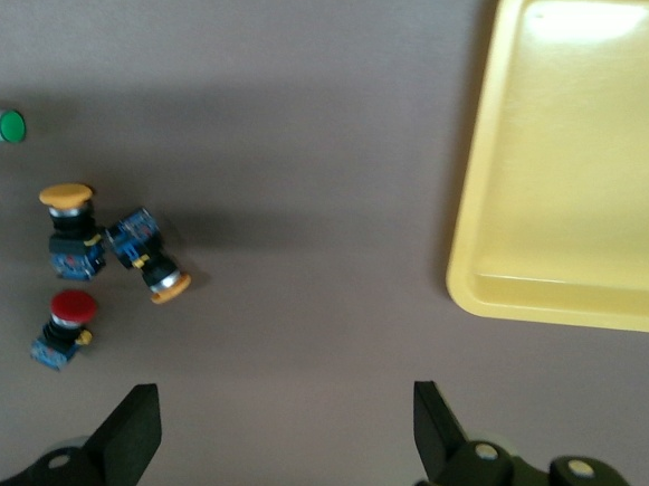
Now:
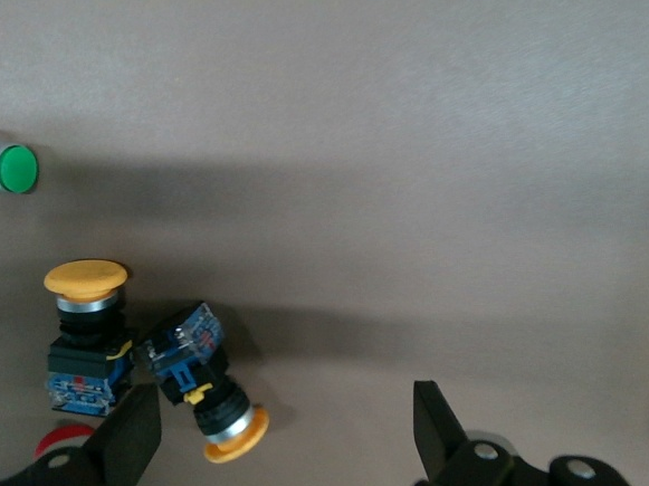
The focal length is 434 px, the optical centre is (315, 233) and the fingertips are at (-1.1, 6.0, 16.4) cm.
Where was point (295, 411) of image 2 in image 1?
[210, 276]
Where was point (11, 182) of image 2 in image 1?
[9, 136]
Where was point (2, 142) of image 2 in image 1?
out of view
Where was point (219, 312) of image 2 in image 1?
[154, 214]
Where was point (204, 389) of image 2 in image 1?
[144, 259]
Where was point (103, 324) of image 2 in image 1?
[80, 224]
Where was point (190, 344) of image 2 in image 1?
[132, 232]
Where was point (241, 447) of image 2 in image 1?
[170, 292]
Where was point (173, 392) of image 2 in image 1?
[126, 262]
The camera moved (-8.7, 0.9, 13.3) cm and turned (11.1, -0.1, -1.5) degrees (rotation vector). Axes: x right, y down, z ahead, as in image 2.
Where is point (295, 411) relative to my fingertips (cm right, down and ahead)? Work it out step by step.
Same point in image 1: (210, 276)
Lens distortion: small
Without the rotation = (210, 276) rotated by (-11.1, 0.1, 1.5) degrees = (205, 361)
Disparity in x = 205 - 295 = -90 px
Pixels from centre = 205 - 315 = -110 px
Depth = (focal length * move right - pixels from centre * move ahead) / disparity = (434 * (-8.7) - (-110) * 13.3) / (-90) = (-3775.8 - (-1463)) / (-90) = -2312.8 / (-90) = 25.7 cm
Right of the camera = (x - centre x) * depth / focal length = (295 - 315) * 25.7 / 434 = -1.2 cm
Down from the camera = (y - centre y) * depth / focal length = (411 - 233) * 25.7 / 434 = 10.5 cm
From the fingertips = (right, down, depth) - fingertips = (-1.2, 10.5, 25.7) - (-1.1, 6.0, 16.4) = (-0.1, 4.5, 9.3) cm
Between the fingers? no
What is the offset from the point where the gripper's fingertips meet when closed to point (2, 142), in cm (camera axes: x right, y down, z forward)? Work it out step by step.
Same point in image 1: out of view, so can't triangulate
Depth by eye ≈ 21.6 cm
Right of the camera ≈ -15.8 cm
Down from the camera ≈ -4.6 cm
From the fingertips = (right, down, depth) - fingertips = (-15.8, -4.6, 21.6) - (-1.1, 6.0, 16.4) = (-14.7, -10.6, 5.2) cm
Between the fingers? no
